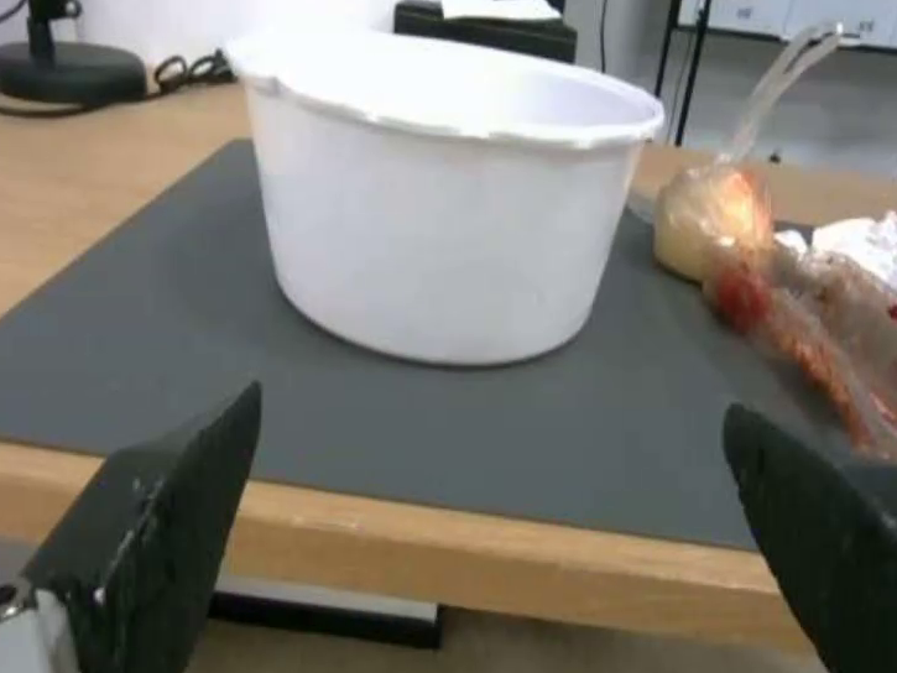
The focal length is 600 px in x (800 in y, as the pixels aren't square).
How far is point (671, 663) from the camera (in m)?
1.218
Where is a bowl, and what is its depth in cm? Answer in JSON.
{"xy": [444, 223], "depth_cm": 25.9}
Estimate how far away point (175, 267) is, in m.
0.350
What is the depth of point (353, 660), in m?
1.166
